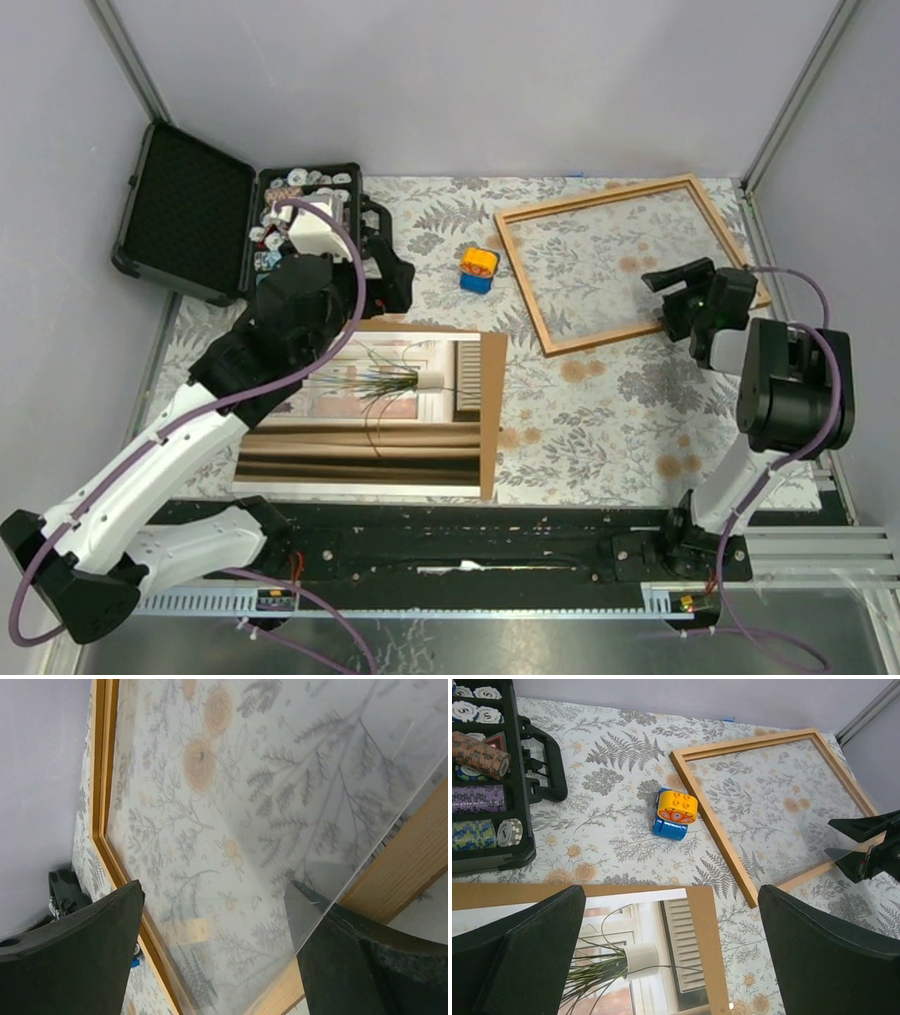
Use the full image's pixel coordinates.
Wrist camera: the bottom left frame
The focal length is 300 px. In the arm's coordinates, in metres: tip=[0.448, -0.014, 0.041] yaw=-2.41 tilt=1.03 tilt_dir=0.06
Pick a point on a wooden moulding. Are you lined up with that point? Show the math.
Wooden moulding: pixel (434, 855)
Where the gripper would land if lowered straight down: (275, 867)
Offset right in the image ≈ 0.078 m
Offset up in the image ≈ 0.030 m
Image right, in the arm's axes = (cos(yaw), sin(yaw)) = (cos(-2.41), sin(-2.41)) = (-0.744, -0.668)
Image up, in the arm's axes = (-sin(yaw), cos(yaw)) = (0.668, -0.744)
Move = offset right × image right + offset up × image up = 0.078 × (-0.744, -0.668) + 0.030 × (0.668, -0.744) = (-0.038, -0.074) m
Target = tip + move = (0.448, -0.014) + (-0.038, -0.074) = (0.410, -0.088) m
Length of the move = √((-0.038)² + (-0.074)²) = 0.083 m
Lined up (within 0.02 m)? 0.083 ≥ 0.02, so no
